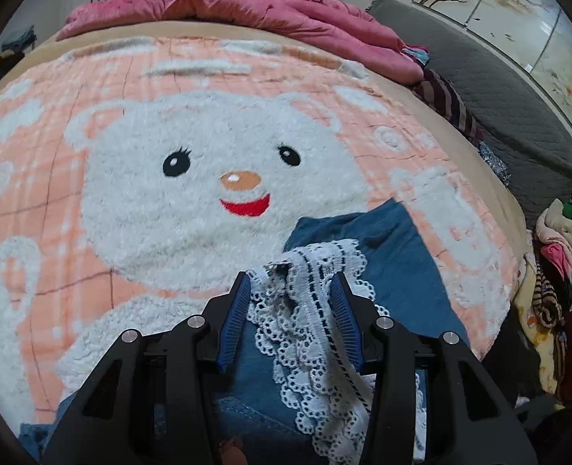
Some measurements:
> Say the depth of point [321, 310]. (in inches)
4.5 inches, roughly.
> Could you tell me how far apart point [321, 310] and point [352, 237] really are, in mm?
Approximately 67 millimetres.
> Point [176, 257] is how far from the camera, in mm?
Roughly 139 millimetres.
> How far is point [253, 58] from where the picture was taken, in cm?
Close to 34.7 centimetres.
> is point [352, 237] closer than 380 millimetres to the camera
Yes
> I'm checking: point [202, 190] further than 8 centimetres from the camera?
Yes
